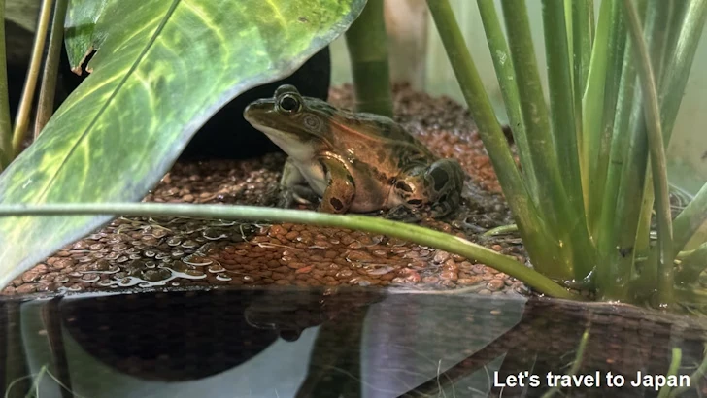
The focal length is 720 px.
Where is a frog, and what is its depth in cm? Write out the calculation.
Position in the image: (353, 160)
Edge pixels: (243, 114), (458, 201)
Span in pixels = √((458 - 243)² + (201 - 114)²) = 232 px
Physical span ≈ 6.5 cm
Depth = focal length · physical span / span in pixels = 720 · 6.5 / 232 = 20.2 cm
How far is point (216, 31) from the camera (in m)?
0.111
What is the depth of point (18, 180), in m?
0.110
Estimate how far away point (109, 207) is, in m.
0.102
